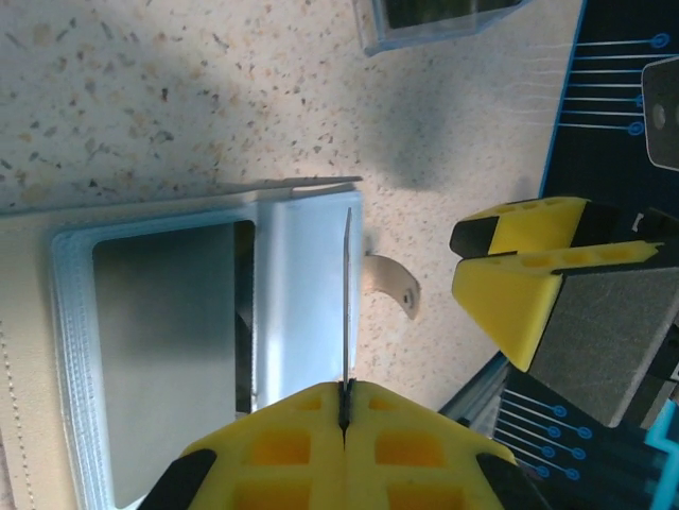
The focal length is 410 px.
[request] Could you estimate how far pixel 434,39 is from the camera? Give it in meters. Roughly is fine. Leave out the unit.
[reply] 0.18
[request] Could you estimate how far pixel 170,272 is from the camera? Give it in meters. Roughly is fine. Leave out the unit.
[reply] 0.13
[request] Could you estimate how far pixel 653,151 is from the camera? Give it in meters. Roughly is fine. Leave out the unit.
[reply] 0.17
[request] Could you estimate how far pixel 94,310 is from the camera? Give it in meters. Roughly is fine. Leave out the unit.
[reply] 0.11
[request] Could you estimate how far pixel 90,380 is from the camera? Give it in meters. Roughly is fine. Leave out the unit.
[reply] 0.12
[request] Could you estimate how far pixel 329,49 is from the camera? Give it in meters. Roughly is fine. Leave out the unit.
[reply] 0.17
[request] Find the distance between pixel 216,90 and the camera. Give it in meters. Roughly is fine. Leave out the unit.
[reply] 0.13
